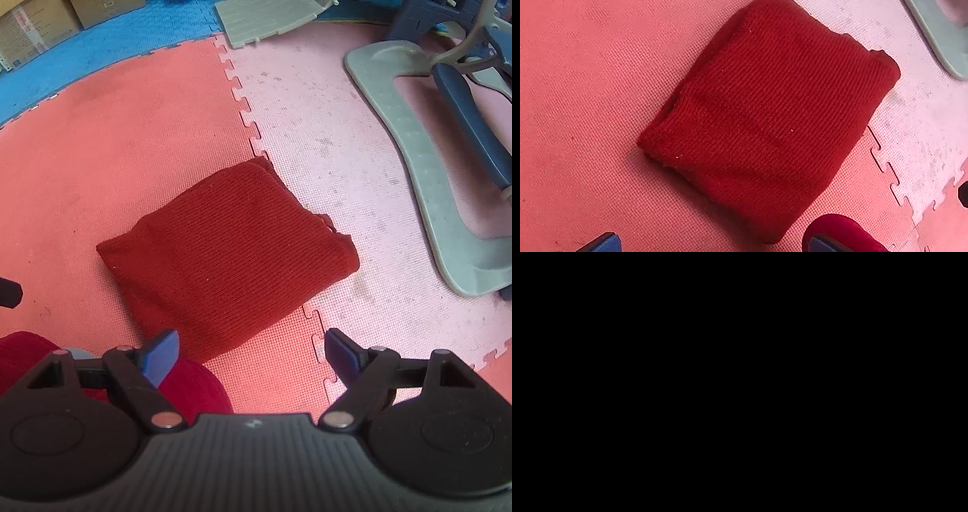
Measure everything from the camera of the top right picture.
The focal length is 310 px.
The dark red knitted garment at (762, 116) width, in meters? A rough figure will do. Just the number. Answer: 0.26
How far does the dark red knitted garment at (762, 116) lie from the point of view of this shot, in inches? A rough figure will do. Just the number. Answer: 15
